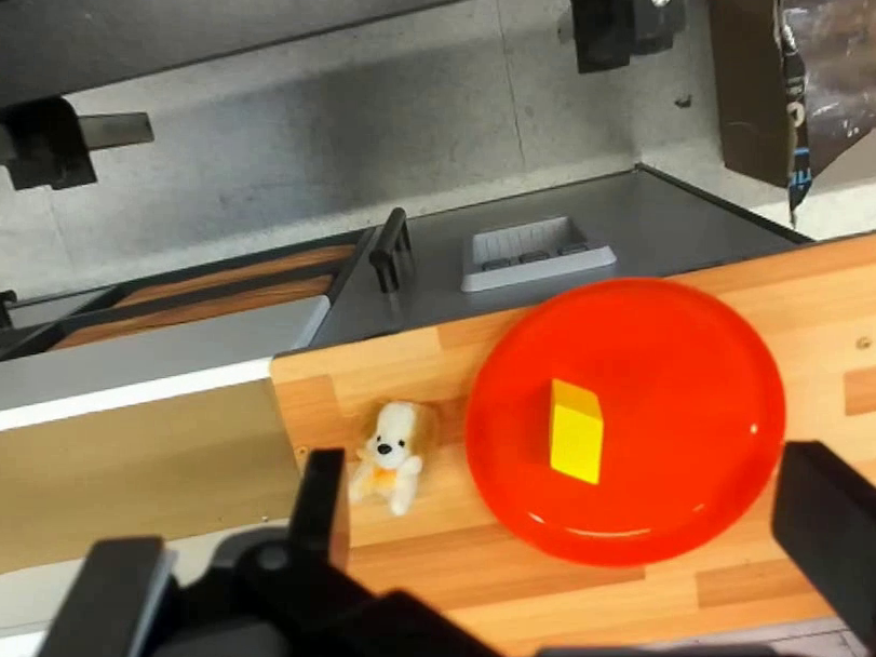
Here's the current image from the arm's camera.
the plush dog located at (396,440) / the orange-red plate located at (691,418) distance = 0.174 metres
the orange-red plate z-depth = 0.466 metres
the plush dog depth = 0.458 metres
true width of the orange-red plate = 0.181 metres
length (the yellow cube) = 0.053 metres
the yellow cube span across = 0.028 metres
